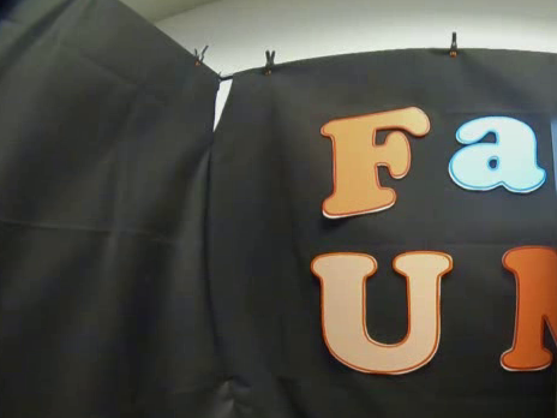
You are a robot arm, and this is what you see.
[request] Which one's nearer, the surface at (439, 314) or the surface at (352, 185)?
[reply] The surface at (439, 314).
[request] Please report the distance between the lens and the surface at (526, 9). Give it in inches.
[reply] 36.1 inches.
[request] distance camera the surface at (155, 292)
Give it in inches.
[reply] 32.8 inches.
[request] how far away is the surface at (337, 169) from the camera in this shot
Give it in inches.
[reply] 37.5 inches.
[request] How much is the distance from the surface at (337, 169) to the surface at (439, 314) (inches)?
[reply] 18.2 inches.
